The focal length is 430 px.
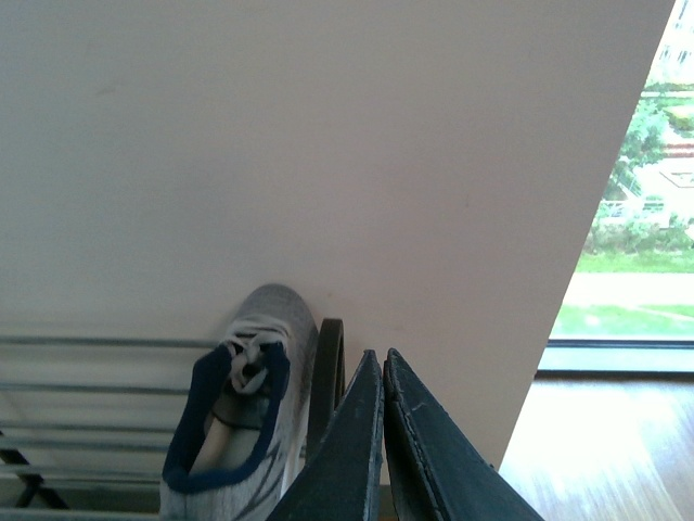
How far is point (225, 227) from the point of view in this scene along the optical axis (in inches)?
15.72

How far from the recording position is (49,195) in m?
0.38

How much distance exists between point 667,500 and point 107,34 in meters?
1.12

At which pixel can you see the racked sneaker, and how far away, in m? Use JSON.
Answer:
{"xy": [244, 424], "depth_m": 0.305}

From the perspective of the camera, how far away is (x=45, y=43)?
31.2 cm

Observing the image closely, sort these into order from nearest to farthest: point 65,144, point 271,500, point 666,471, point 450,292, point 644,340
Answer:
point 271,500, point 65,144, point 450,292, point 666,471, point 644,340

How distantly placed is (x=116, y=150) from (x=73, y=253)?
126mm

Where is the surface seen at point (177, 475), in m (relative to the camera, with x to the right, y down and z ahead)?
(-0.091, 0.112, 0.228)

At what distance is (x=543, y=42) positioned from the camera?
310 millimetres

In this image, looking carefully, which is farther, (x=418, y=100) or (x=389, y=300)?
(x=389, y=300)

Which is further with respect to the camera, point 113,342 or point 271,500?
point 113,342

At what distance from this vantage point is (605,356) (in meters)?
1.15

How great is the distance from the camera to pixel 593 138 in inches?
13.60

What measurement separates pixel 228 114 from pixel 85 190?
0.15 metres

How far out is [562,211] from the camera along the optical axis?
1.257ft

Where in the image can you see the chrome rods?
(110, 388)

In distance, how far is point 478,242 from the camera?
0.41 meters

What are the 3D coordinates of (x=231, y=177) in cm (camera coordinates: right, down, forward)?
(-9.9, -7.6, 37.1)

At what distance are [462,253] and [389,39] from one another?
202 millimetres
